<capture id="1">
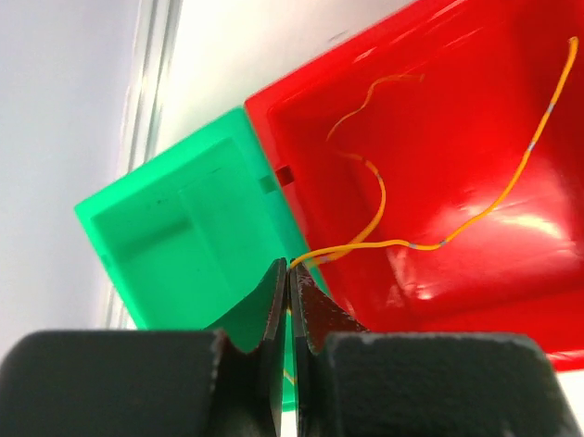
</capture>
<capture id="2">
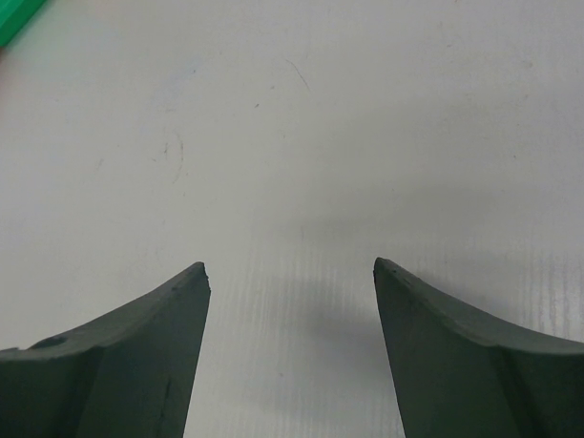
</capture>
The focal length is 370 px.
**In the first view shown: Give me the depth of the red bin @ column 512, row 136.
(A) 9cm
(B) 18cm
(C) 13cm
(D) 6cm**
B

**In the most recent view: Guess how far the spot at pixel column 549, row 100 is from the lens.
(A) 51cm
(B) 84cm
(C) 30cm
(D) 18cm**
D

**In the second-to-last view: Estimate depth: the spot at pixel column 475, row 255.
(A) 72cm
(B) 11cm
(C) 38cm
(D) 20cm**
D

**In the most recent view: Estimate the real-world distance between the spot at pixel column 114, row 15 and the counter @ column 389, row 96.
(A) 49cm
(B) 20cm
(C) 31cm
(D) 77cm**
C

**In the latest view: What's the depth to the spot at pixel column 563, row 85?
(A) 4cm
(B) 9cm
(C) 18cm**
C

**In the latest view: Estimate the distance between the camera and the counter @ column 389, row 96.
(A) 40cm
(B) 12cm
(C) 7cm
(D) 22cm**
D

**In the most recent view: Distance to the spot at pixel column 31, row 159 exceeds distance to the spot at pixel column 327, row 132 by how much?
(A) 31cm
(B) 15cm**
B

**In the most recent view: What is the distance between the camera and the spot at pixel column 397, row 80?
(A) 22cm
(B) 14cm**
A

